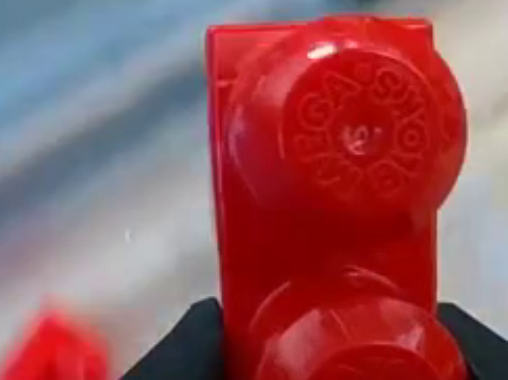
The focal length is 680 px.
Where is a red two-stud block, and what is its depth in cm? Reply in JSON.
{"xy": [331, 239], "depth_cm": 9.0}
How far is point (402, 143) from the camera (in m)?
0.082
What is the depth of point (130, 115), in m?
0.387
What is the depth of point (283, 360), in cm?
8.2
